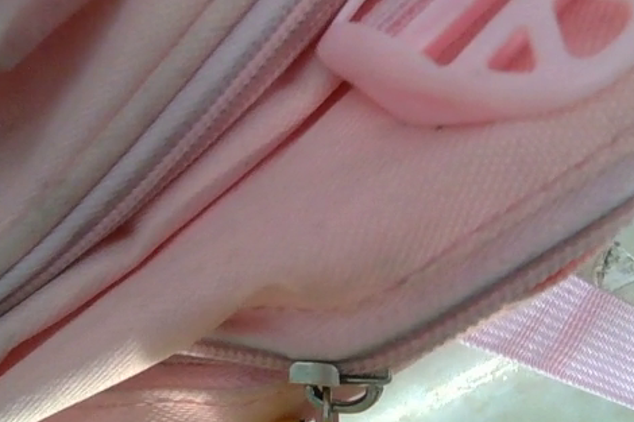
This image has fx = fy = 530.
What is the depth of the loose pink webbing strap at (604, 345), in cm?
16.0
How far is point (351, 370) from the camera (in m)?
0.09
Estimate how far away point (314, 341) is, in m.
0.09
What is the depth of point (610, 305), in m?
0.16
